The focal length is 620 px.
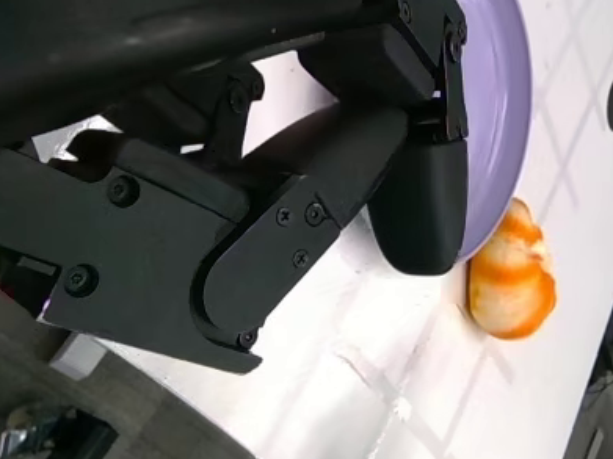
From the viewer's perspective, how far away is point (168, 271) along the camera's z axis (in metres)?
0.090

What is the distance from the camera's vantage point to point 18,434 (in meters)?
0.978

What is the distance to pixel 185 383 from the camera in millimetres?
293

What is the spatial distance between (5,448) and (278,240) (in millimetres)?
1021

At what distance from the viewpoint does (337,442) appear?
0.383 metres

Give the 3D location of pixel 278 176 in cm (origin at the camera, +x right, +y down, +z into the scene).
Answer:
(-0.5, -0.9, 10.8)

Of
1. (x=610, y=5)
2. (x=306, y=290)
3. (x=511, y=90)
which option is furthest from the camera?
(x=610, y=5)

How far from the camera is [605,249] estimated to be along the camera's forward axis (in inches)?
27.12

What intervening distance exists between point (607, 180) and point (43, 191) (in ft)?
2.273

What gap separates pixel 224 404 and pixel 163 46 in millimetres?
267

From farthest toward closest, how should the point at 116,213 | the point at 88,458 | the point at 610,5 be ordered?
the point at 88,458, the point at 610,5, the point at 116,213

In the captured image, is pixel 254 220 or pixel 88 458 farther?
pixel 88 458

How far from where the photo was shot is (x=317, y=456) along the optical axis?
37.2 centimetres

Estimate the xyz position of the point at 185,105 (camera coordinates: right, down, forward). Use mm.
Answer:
(-20, -21, 106)

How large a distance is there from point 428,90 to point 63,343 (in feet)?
3.286

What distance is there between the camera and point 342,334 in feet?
1.212

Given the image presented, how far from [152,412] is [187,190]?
1156 mm

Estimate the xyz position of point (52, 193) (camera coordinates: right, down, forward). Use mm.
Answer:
(-30, -4, 77)

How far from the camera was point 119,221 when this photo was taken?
84mm

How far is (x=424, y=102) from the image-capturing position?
13.2cm

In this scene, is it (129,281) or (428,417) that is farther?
(428,417)

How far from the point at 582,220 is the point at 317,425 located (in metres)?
0.397

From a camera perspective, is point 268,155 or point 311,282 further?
point 311,282
